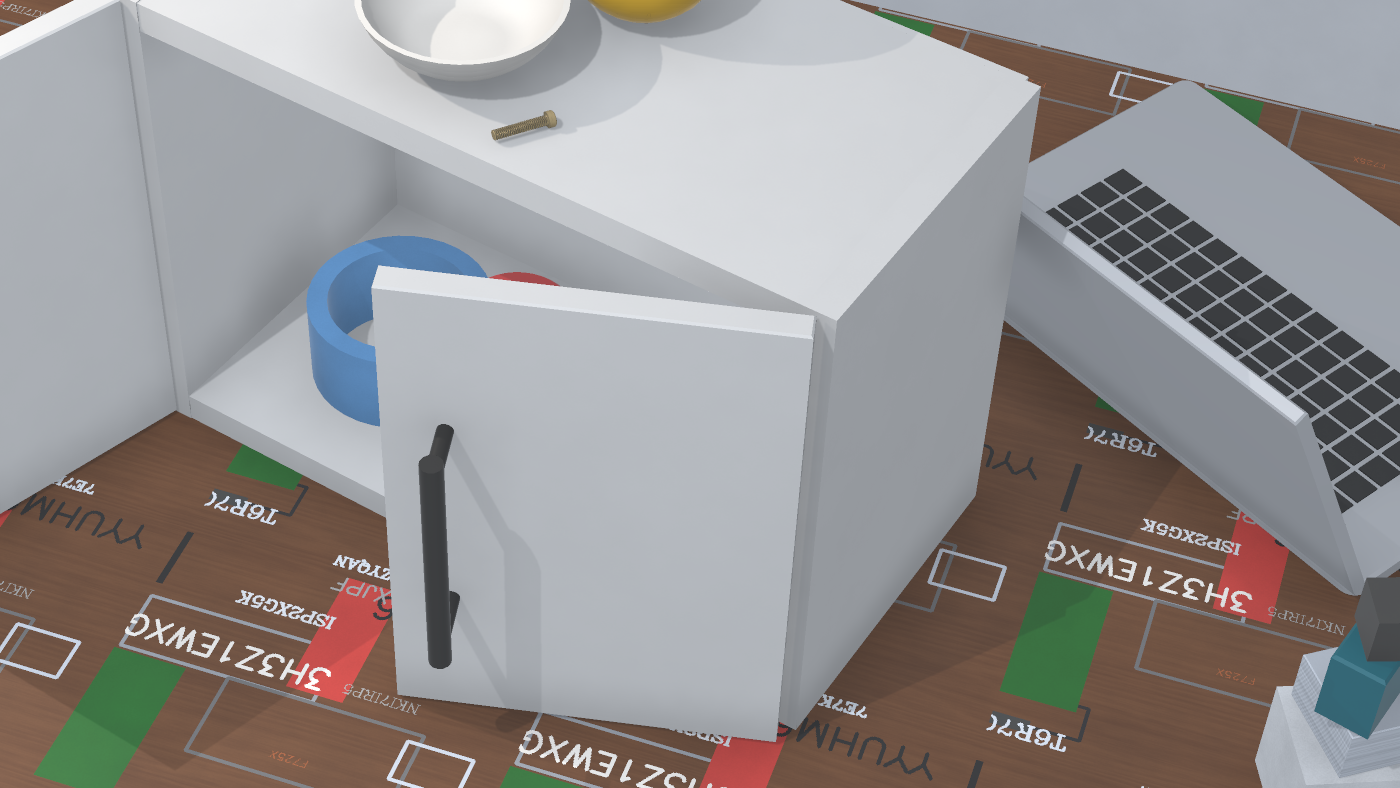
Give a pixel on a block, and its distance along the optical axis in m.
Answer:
(1357, 687), 1.200 m

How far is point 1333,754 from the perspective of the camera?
1.24m

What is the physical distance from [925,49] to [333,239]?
40.4 cm

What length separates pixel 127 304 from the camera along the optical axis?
1.41 m

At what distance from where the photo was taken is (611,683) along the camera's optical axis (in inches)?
52.29

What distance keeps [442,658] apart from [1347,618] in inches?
18.50

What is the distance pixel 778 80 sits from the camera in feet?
4.15

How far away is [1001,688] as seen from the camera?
1.38m

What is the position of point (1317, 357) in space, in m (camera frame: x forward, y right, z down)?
(1.531, 0.340, -0.020)

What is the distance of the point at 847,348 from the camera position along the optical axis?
1.18 metres

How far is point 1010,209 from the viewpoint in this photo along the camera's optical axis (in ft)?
4.29

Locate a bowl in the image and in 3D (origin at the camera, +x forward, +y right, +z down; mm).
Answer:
[462, 34], at (1274, -109, -165)

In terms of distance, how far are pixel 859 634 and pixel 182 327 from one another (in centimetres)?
38.4

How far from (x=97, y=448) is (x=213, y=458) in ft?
0.20

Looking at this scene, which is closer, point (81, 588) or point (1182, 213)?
point (81, 588)

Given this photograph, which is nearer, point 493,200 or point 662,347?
point 662,347

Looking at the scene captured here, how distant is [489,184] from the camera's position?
122.7 centimetres

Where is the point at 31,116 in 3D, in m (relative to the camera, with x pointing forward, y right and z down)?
(1.290, -0.310, -0.129)

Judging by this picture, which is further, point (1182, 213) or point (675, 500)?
point (1182, 213)
